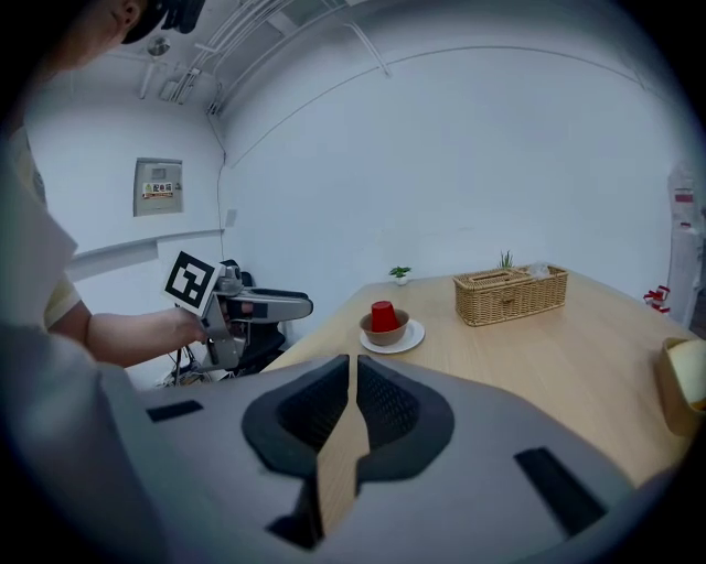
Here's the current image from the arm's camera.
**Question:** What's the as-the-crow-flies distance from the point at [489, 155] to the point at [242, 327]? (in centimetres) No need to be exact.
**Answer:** 114 centimetres.

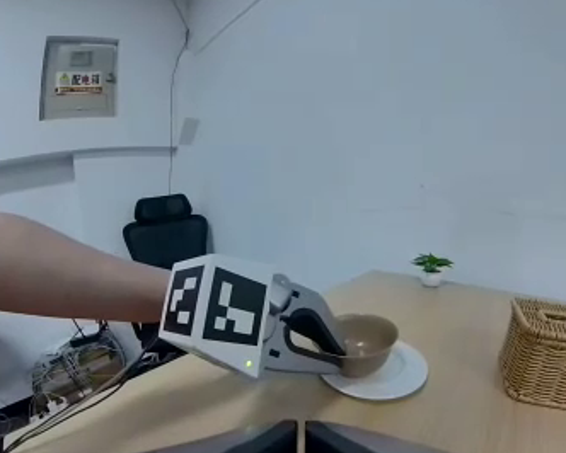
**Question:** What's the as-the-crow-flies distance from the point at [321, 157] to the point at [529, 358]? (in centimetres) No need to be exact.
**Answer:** 97 centimetres.

